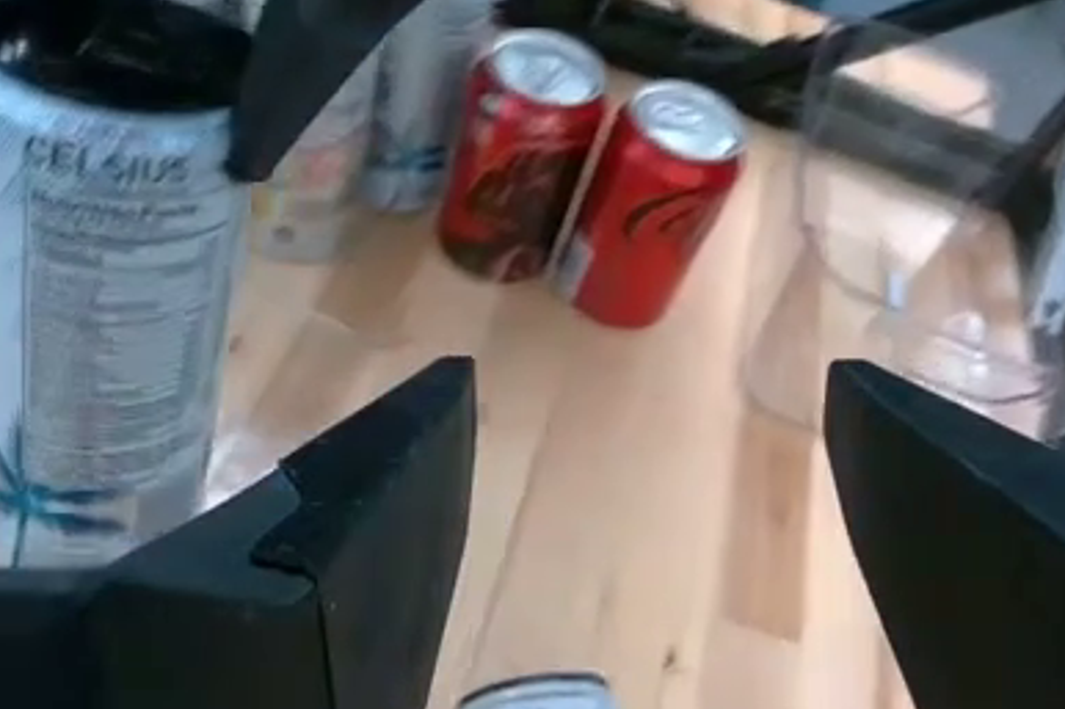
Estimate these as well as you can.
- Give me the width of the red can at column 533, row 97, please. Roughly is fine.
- About 2 inches.
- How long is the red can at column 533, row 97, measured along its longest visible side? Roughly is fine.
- About 5 inches.
